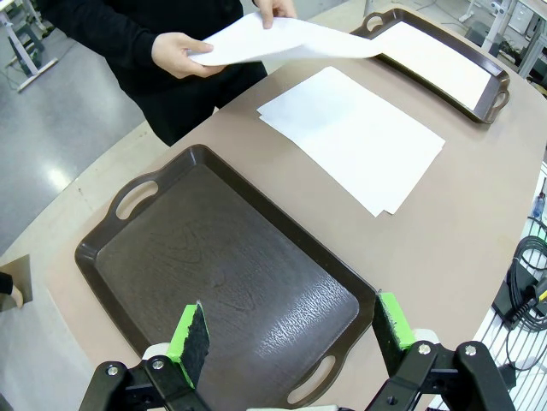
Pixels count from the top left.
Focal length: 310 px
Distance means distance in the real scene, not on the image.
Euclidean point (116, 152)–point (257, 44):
155 centimeters
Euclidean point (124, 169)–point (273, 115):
135 centimeters
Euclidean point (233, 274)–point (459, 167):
45 centimeters
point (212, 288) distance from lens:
42 centimeters
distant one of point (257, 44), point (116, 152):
Point (116, 152)
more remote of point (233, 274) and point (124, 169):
Point (124, 169)
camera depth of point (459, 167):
50 centimeters
